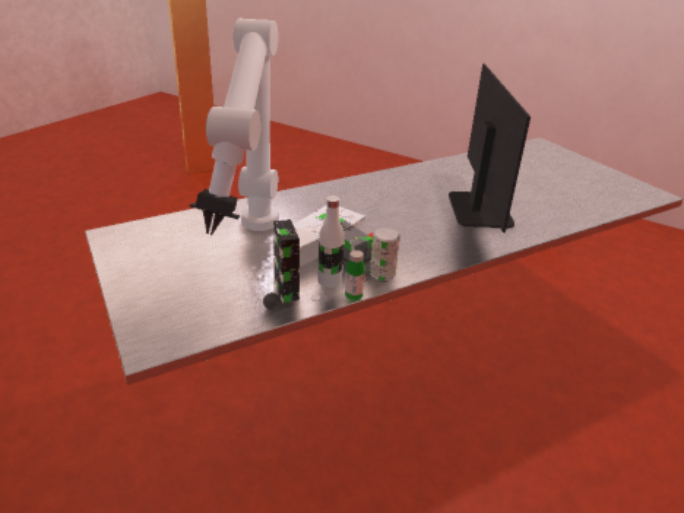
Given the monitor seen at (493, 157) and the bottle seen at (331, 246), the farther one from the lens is the monitor.
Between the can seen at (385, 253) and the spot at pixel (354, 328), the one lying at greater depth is the spot at pixel (354, 328).
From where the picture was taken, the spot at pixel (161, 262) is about 1.4 m away.
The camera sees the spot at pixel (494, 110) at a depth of 1.6 m.
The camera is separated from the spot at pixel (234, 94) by 1.1 m.
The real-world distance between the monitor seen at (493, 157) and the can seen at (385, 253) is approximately 0.5 m.
